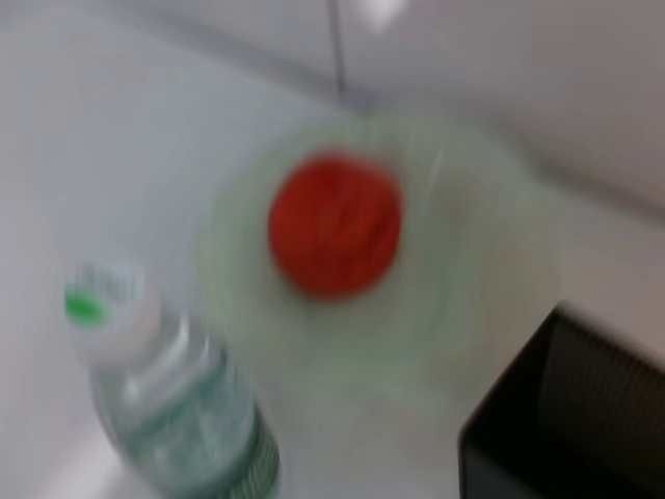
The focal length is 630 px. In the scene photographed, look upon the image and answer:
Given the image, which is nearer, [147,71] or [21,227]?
[21,227]

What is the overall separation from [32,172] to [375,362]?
14.12 inches

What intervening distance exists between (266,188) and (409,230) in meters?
0.10

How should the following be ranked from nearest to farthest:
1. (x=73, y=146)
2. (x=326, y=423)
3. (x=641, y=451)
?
(x=641, y=451) < (x=326, y=423) < (x=73, y=146)

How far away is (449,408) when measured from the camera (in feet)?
1.19

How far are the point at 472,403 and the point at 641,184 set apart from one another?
180 mm

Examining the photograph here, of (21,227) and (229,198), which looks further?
(21,227)

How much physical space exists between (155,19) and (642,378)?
57.7 cm

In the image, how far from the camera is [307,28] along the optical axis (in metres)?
0.52

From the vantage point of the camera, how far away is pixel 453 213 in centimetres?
42.6

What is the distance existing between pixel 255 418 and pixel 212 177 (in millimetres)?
271

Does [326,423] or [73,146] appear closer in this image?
[326,423]

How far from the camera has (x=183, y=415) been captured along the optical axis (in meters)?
0.25

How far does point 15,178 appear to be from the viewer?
54.9cm

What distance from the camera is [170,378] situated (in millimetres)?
244

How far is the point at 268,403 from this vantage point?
15.05 inches

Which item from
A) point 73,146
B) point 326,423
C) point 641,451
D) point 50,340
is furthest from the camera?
point 73,146

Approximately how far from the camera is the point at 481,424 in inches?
9.77

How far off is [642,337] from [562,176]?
127 millimetres

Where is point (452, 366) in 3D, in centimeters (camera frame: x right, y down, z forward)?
(6.8, 6.9, 37.7)

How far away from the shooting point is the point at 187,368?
247mm

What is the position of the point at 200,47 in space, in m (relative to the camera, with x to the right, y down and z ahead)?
(-0.137, -0.201, 0.624)

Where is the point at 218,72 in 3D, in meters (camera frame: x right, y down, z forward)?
(-0.114, -0.169, 0.598)
